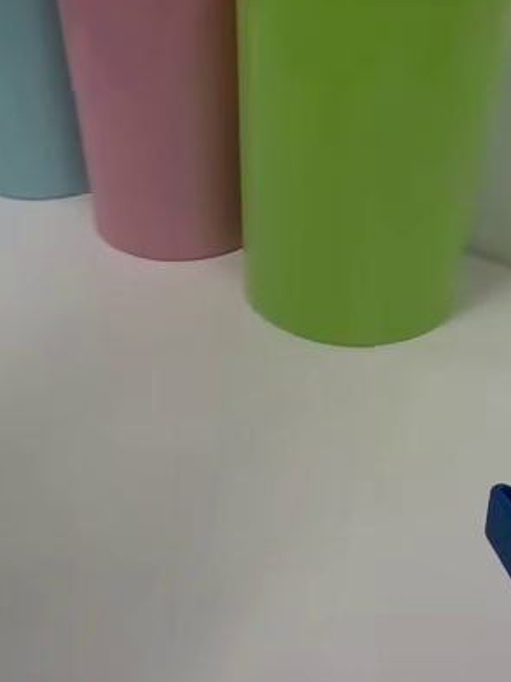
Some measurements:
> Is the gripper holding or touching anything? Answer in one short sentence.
No, it doesn't appear to be holding or touching anything in view.
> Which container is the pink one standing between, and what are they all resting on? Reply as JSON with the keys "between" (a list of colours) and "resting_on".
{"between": ["light blue", "green"], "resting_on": "white surface"}
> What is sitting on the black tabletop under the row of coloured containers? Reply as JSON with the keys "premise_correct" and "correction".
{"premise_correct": false, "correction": "The surface under the containers is white, not black, and the containers stand directly on it."}
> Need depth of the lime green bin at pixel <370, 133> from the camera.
about 362 mm
